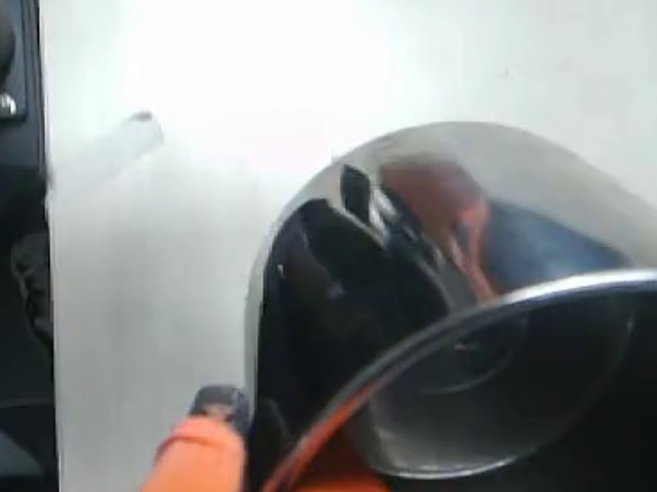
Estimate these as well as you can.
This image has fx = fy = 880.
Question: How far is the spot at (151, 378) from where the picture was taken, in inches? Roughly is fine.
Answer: 15 in

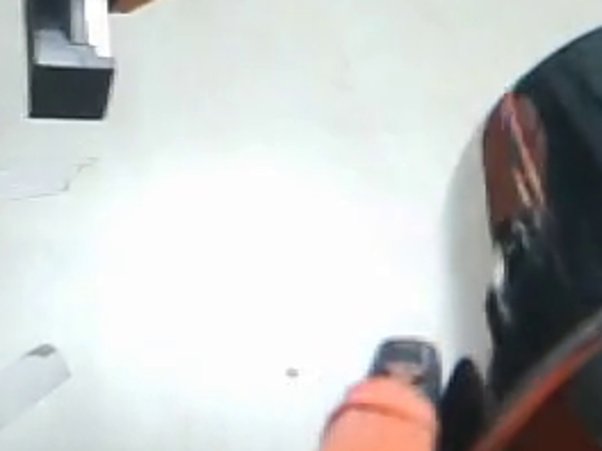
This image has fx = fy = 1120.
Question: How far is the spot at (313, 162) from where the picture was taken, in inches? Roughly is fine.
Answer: 21 in

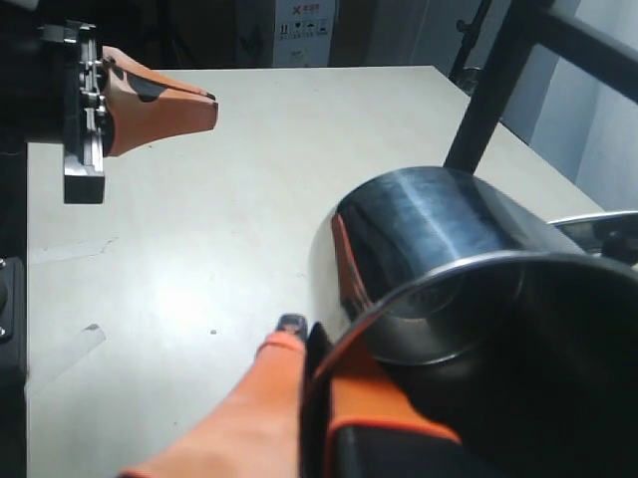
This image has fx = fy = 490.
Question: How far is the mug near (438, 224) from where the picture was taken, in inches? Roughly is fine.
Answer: 4 in

